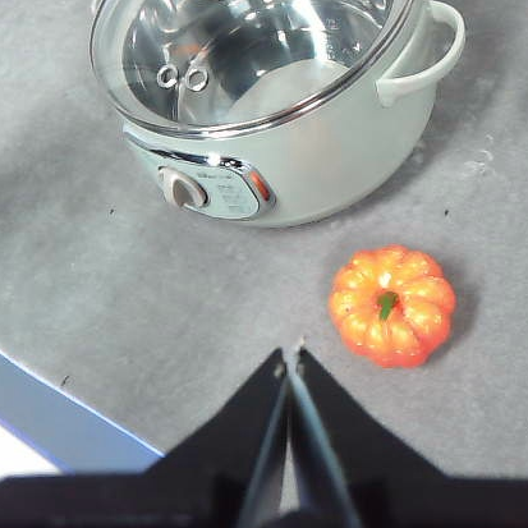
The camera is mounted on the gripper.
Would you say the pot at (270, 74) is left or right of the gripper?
left
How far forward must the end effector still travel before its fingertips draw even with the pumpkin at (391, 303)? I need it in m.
about 0.210 metres
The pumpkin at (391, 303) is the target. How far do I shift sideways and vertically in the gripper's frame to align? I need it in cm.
right: 6.4 centimetres / down: 8.9 centimetres
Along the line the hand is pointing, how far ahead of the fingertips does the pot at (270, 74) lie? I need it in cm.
about 44.0 centimetres
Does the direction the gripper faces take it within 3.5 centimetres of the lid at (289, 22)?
no
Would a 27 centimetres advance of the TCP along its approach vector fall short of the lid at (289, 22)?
yes
